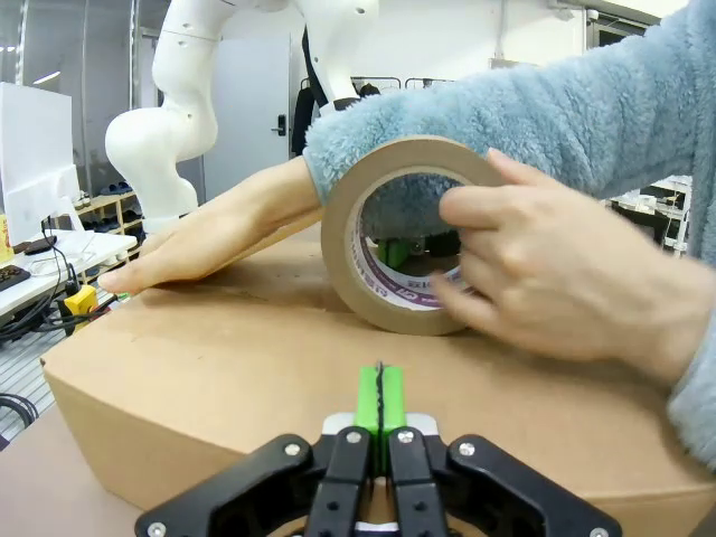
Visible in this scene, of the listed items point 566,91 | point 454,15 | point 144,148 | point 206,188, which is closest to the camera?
point 566,91

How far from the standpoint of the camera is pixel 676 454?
4.78 inches

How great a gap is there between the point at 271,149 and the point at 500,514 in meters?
4.131

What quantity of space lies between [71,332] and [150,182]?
0.344 m

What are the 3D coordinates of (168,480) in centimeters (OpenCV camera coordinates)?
(-9.5, 10.3, 16.6)

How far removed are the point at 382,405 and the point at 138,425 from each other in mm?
112

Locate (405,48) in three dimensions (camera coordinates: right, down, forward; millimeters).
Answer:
(473, -2243, 3498)

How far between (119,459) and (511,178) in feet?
0.880

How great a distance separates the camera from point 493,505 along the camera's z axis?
0.086 m

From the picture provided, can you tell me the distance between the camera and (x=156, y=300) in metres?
0.253

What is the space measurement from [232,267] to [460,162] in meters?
0.204

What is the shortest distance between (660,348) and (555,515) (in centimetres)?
11.6

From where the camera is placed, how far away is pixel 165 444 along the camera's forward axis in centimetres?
15.2

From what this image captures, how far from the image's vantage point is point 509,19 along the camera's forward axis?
324.5 cm

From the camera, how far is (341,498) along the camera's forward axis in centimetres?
7.9

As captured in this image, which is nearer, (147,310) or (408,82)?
(147,310)

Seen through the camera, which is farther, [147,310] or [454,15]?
[454,15]

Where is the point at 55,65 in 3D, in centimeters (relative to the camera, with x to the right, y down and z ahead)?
(-222.3, -154.2, 201.8)

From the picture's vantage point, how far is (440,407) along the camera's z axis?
0.538 ft

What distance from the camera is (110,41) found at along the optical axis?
8.159ft

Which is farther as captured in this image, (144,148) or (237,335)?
(144,148)

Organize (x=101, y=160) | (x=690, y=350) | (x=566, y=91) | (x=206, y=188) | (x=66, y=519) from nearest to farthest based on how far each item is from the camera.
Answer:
(x=690, y=350) < (x=66, y=519) < (x=566, y=91) < (x=101, y=160) < (x=206, y=188)

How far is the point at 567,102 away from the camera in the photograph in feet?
0.792
